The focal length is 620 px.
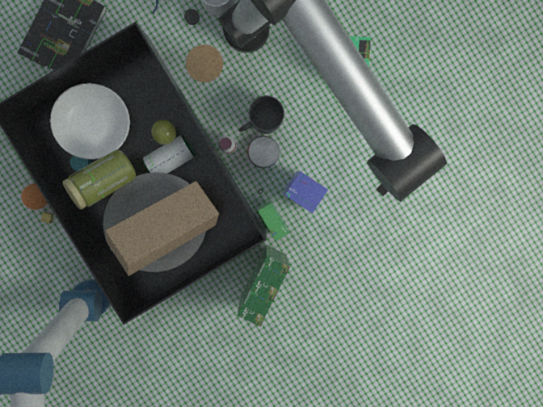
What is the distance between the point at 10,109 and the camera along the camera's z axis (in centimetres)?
155.3

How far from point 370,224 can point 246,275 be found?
36.1 centimetres

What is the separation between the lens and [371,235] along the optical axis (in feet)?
5.480

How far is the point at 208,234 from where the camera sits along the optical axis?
166.2 cm

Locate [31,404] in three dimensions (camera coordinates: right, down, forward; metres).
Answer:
(-0.456, 0.384, 1.195)

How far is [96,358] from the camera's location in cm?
167.8

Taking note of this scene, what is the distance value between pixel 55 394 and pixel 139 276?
1.283ft

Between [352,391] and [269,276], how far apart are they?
0.480 meters

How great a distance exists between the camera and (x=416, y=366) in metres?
1.690

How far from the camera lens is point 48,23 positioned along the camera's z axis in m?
1.609

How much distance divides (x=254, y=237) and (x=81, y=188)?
464 mm

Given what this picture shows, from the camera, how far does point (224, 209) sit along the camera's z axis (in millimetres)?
1659

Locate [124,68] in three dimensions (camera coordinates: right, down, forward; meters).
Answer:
(-0.383, -0.354, 1.638)

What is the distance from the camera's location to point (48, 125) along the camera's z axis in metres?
1.643
